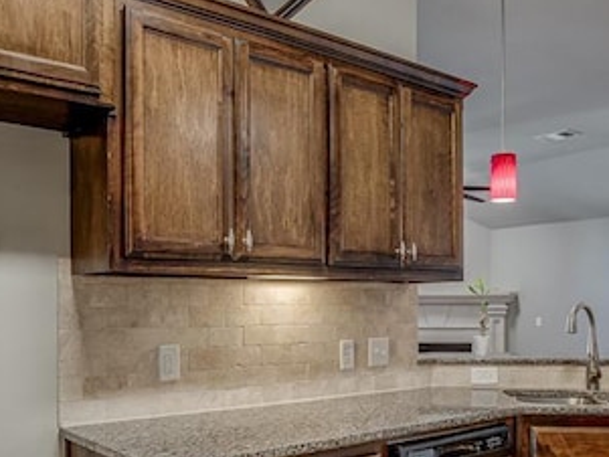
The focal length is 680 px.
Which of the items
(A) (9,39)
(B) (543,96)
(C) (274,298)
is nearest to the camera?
(A) (9,39)

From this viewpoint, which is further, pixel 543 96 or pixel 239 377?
pixel 543 96

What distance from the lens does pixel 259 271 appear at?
2.24m

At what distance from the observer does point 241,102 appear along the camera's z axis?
2.25 meters

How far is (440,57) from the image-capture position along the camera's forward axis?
15.7 ft

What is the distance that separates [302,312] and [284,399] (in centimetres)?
36

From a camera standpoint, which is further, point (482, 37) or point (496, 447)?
point (482, 37)

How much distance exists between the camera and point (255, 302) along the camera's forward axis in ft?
8.44

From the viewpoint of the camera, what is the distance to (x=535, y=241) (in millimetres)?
9898

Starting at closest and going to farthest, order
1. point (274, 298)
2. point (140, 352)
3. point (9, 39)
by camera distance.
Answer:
point (9, 39), point (140, 352), point (274, 298)

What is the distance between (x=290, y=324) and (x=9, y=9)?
1.48 metres

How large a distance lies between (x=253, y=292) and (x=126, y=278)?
537mm

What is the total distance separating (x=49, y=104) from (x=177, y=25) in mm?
474

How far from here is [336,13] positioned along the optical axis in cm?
292

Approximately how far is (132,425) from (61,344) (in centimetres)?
34

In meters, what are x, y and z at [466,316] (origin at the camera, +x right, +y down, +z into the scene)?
(2.16, 1.20, 9.13)

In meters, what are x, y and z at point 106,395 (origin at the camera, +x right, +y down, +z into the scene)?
(-0.64, 0.54, 2.14)

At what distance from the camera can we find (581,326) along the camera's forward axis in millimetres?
8870

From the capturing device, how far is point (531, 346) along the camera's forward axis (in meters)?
9.80

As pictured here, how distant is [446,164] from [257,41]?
38.9 inches

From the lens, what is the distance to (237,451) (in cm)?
171

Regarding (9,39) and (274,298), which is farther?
(274,298)

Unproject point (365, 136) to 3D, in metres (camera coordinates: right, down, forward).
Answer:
(0.22, -0.33, 2.59)
